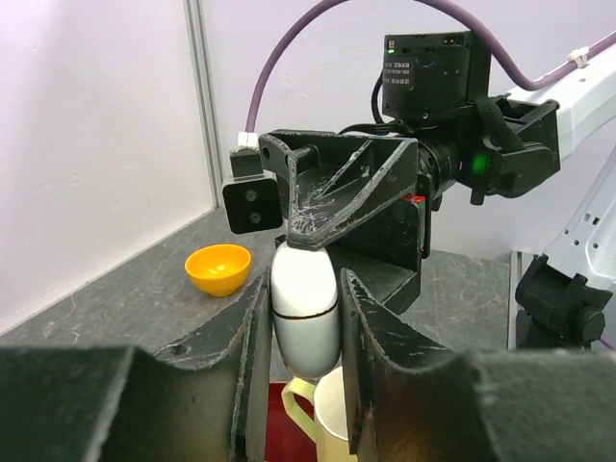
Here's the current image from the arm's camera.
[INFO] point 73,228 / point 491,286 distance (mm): 762
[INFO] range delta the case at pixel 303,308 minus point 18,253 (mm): -493
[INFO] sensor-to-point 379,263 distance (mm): 214
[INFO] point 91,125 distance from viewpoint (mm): 688
